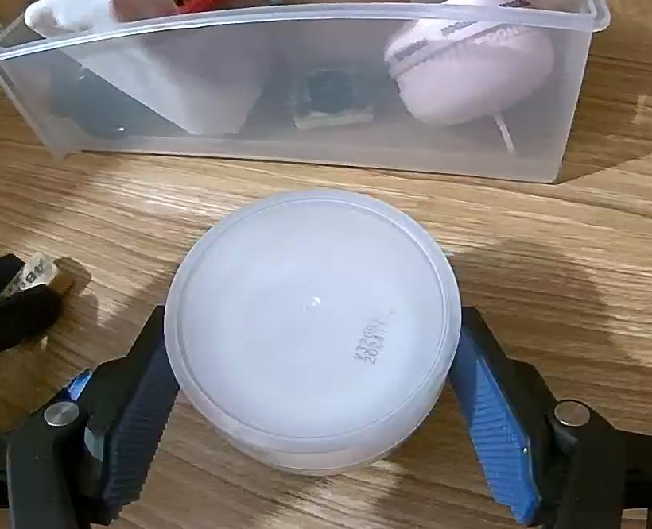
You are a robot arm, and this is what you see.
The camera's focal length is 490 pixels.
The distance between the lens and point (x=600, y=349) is 133 mm.
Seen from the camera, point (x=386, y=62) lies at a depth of 139 mm.
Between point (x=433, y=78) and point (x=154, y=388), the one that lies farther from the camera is point (x=433, y=78).
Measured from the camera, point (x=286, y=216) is 114 mm away.
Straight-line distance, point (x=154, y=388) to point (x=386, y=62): 111 mm.
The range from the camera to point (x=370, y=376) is 95 mm.
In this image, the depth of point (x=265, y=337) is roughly 101 mm.
